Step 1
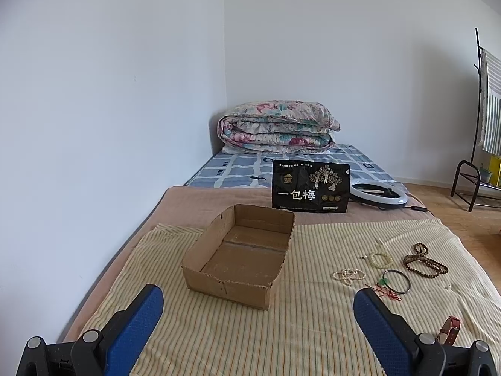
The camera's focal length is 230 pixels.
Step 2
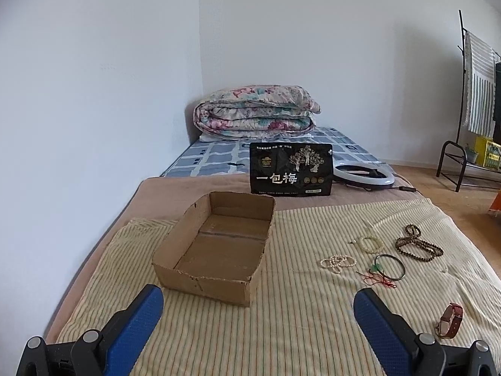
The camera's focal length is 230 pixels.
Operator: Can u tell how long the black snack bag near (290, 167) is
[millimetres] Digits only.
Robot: 236
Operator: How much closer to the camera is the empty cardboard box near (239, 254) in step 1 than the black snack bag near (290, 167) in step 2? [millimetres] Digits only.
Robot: 115
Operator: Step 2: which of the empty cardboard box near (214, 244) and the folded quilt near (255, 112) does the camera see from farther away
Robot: folded quilt
